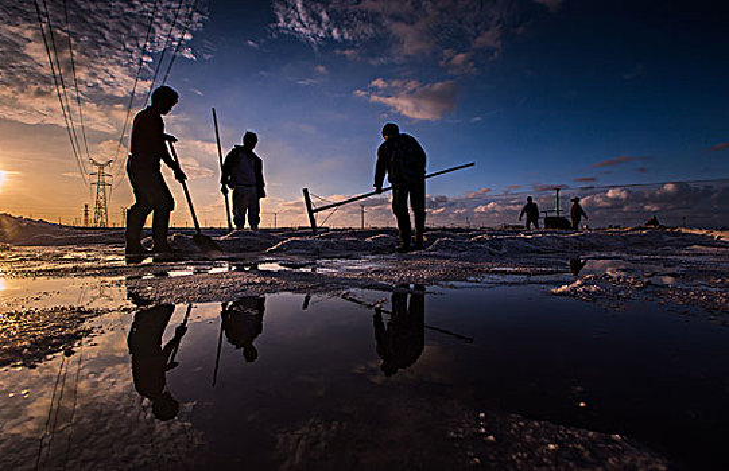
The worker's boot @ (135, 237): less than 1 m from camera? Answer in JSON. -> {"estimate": false}
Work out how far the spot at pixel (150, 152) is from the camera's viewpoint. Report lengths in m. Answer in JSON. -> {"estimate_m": 2.98}
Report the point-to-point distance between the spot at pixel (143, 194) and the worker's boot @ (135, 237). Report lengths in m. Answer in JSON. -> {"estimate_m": 0.41}
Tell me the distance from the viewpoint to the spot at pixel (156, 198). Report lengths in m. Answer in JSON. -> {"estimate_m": 3.03}
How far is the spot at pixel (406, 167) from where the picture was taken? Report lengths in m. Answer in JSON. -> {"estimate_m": 3.37}
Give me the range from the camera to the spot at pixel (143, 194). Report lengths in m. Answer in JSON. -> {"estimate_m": 2.98}
